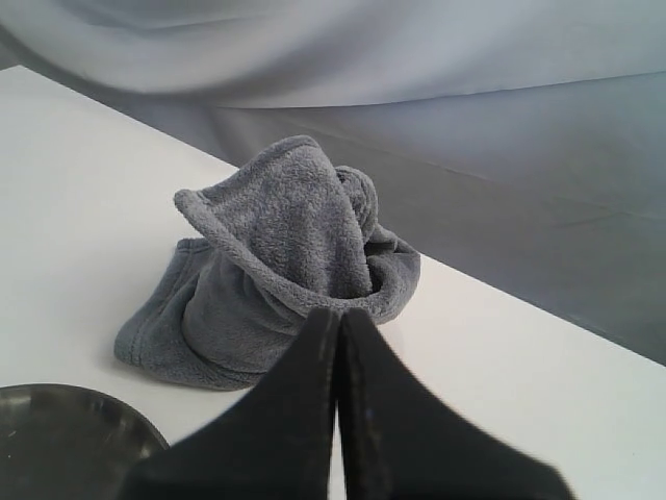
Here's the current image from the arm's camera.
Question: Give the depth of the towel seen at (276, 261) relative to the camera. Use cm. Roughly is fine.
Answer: 38 cm.

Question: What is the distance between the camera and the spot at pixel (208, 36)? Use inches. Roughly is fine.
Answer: 44 in.

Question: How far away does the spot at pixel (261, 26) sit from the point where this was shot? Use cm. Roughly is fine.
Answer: 103 cm.

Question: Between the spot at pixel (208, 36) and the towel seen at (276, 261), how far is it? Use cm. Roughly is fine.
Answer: 90 cm.

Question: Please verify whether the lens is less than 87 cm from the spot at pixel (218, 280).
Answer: Yes.

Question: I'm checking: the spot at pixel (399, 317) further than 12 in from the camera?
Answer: Yes.

